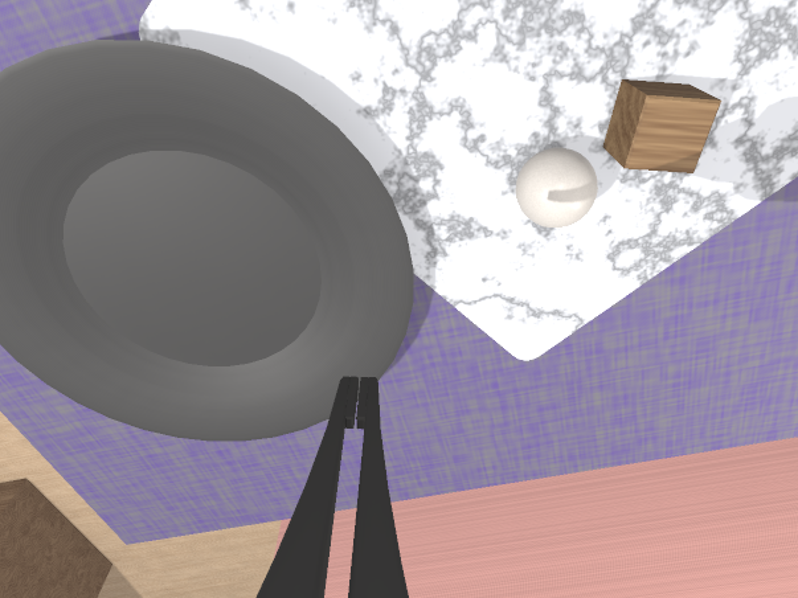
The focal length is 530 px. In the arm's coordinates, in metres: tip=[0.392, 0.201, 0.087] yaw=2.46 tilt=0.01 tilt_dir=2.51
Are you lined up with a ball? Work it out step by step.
Ball: at (556, 187)
Going straight down, the gripper lands at: (377, 191)
Gap right in the image ~ 0.078 m
Gap up in the image ~ 0.010 m
Image right, in the arm's axes = (cos(yaw), sin(yaw)) = (cos(2.46), sin(2.46)) = (-0.777, 0.630)
Image up, in the arm's axes = (-sin(yaw), cos(yaw)) = (-0.630, -0.777)
Move = gap right * image right + gap up * image up = 0.078 * (-0.777, 0.630) + 0.010 * (-0.630, -0.777) = (-0.067, 0.041) m
Target = tip + move = (0.392, 0.201) + (-0.067, 0.041) = (0.325, 0.242) m
Length of the move = sqrt((-0.067)**2 + 0.041**2) = 0.079 m
Lined up (within 0.02 m)? 0.079 >= 0.02, so no
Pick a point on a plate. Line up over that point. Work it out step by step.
Plate: at (183, 241)
Going straight down, the gripper lands at: (377, 191)
Gap right in the image ~ -0.101 m
Gap up in the image ~ -0.036 m
Image right, in the arm's axes = (cos(yaw), sin(yaw)) = (cos(2.46), sin(2.46)) = (-0.777, 0.630)
Image up, in the arm's axes = (-sin(yaw), cos(yaw)) = (-0.630, -0.777)
Move = gap right * image right + gap up * image up = -0.101 * (-0.777, 0.630) + (-0.036) * (-0.630, -0.777) = (0.101, -0.036) m
Target = tip + move = (0.392, 0.201) + (0.101, -0.036) = (0.493, 0.165) m
Length of the move = sqrt(0.101**2 + (-0.036)**2) = 0.107 m
Lined up already (within 0.02 m)? 0.107 >= 0.02, so no
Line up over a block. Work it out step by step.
Block: at (659, 126)
Going straight down, the gripper lands at: (377, 191)
Gap right in the image ~ 0.116 m
Gap up in the image ~ 0.036 m
Image right, in the arm's axes = (cos(yaw), sin(yaw)) = (cos(2.46), sin(2.46)) = (-0.777, 0.630)
Image up, in the arm's axes = (-sin(yaw), cos(yaw)) = (-0.630, -0.777)
Move = gap right * image right + gap up * image up = 0.116 * (-0.777, 0.630) + 0.036 * (-0.630, -0.777) = (-0.113, 0.045) m
Target = tip + move = (0.392, 0.201) + (-0.113, 0.045) = (0.279, 0.246) m
Length of the move = sqrt((-0.113)**2 + 0.045**2) = 0.122 m
Lined up already (within 0.02 m)? 0.122 >= 0.02, so no
